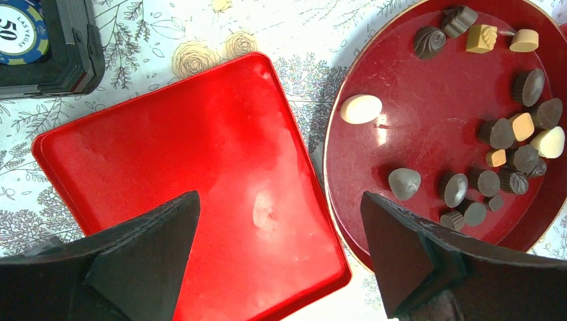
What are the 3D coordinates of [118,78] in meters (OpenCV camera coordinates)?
(-0.135, -0.069, 0.230)

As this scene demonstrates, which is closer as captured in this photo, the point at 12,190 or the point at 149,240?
the point at 149,240

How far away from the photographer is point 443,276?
0.240 ft

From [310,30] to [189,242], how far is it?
20.8 centimetres

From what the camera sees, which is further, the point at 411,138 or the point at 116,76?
the point at 411,138

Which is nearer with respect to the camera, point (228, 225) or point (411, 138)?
point (228, 225)

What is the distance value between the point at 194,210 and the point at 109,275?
6.8cm

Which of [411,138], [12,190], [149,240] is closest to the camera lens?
[149,240]

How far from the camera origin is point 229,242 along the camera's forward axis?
0.274 m

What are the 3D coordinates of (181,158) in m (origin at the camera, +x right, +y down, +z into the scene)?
(-0.090, -0.004, 0.251)

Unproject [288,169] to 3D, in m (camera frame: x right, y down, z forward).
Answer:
(0.003, 0.006, 0.274)

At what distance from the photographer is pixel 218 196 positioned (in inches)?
10.40

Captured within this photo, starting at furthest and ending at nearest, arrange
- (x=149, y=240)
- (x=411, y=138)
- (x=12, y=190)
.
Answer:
(x=411, y=138) > (x=12, y=190) > (x=149, y=240)

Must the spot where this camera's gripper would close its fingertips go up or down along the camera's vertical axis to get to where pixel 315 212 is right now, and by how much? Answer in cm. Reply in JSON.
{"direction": "down", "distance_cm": 3.0}

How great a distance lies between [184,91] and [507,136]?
1.058 feet

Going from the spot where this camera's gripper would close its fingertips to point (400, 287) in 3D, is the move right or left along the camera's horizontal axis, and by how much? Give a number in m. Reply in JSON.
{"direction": "right", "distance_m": 0.043}

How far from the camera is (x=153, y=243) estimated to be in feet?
0.319

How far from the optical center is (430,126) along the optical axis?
0.295 m

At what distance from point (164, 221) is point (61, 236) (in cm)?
20.3

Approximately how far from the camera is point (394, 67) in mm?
275

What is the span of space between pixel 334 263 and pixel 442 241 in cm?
23.7

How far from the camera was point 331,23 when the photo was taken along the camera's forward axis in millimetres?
258

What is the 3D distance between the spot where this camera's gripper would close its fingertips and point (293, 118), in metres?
0.122

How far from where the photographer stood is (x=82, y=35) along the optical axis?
0.186m

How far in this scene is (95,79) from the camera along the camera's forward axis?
0.200m

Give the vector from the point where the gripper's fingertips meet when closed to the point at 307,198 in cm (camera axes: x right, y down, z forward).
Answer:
(2.5, 1.5, 13.4)
